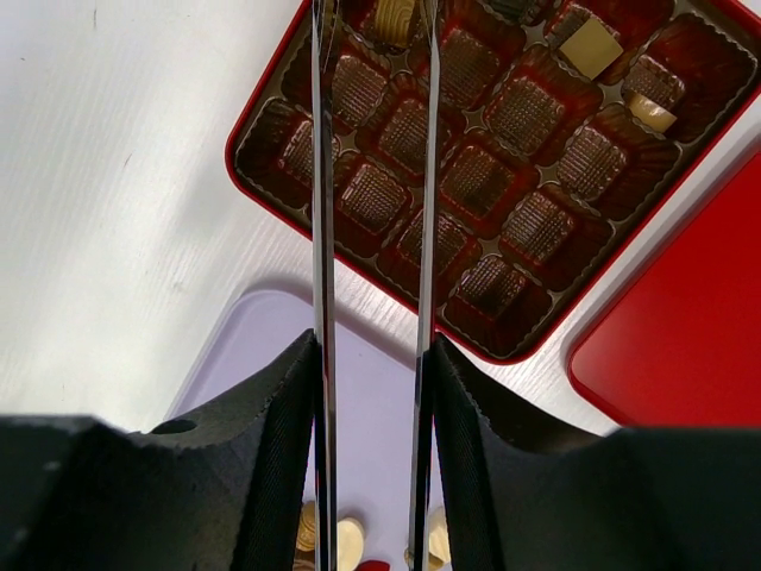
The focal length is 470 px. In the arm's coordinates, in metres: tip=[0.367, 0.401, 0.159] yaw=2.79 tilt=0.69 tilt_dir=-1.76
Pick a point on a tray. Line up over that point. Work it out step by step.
Tray: pixel (553, 175)
Spot straight below the gripper: (399, 287)
Error right in the picture ≈ 0.079 m
Error up in the picture ≈ 0.057 m
Picture right, in the arm's axes = (cos(yaw), sin(yaw)) = (cos(2.79), sin(2.79)) = (-0.939, 0.344)
Picture up, in the arm's axes = (-sin(yaw), cos(yaw)) = (-0.344, -0.939)
Move = error right * picture right + error up * picture up = 0.079 * (-0.939, 0.344) + 0.057 * (-0.344, -0.939) = (-0.094, -0.026) m
Goal = tip + move = (0.367, 0.401) + (-0.094, -0.026) = (0.273, 0.375) m
Length of the move = sqrt((-0.094)^2 + (-0.026)^2) = 0.098 m
Lined up before moving (within 0.02 m)? 0.098 >= 0.02, so no
